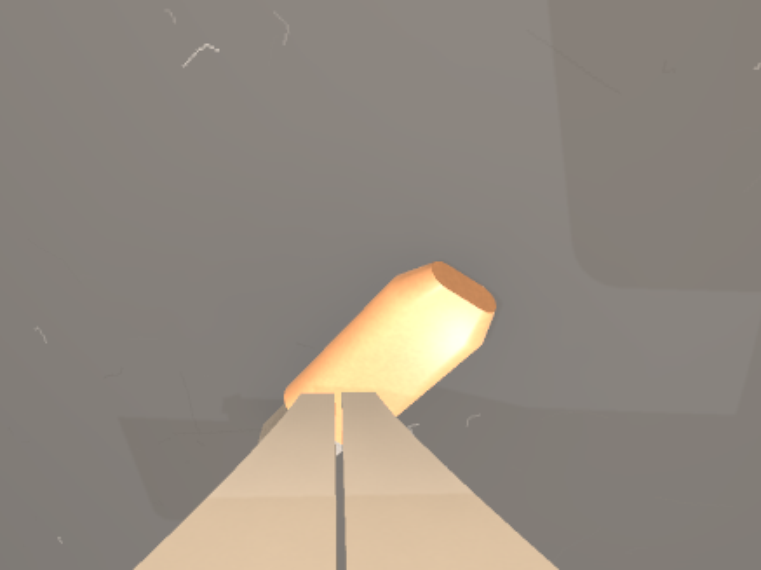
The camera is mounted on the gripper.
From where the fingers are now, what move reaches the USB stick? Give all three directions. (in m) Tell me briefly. Move 0.009m to the right, 0.013m up and 0.002m back.
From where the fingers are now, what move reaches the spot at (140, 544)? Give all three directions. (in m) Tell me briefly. Move 0.043m to the left, 0.058m down and 0.036m forward.
